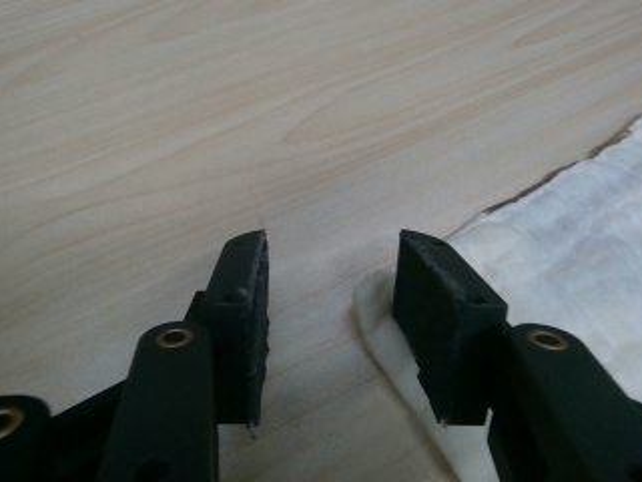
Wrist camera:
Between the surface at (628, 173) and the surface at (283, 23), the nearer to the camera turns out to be the surface at (628, 173).
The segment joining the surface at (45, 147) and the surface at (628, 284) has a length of 17.6 cm.
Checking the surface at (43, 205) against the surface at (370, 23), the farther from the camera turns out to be the surface at (370, 23).
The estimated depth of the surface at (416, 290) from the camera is 8.7 cm.
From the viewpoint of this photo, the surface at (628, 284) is 12.4 cm away.
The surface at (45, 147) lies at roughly 13.2 cm from the camera.
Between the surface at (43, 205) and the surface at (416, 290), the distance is 10.7 cm.
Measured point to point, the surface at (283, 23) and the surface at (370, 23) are 3.4 cm apart.
